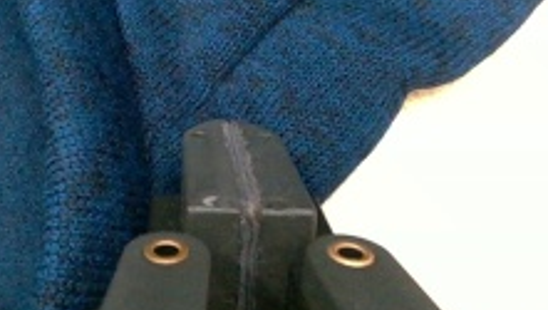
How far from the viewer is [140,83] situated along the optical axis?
0.118m

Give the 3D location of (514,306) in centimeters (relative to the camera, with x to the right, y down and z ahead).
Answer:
(5.1, 3.2, 13.0)

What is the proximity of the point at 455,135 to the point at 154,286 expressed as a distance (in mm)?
95

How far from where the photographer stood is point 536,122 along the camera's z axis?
14.5 centimetres

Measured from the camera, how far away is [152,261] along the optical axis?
0.067 metres

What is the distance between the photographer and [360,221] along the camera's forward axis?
0.112m

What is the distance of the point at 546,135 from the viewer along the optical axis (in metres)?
0.144

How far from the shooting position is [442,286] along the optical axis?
13.1cm

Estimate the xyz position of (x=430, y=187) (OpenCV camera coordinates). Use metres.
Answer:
(0.036, 0.007, 0.138)

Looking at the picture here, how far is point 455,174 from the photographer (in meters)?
0.139

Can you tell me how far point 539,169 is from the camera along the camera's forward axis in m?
0.141

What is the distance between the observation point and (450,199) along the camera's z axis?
0.137 meters

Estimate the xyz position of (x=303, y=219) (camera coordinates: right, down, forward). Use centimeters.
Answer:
(0.4, 0.9, 7.7)
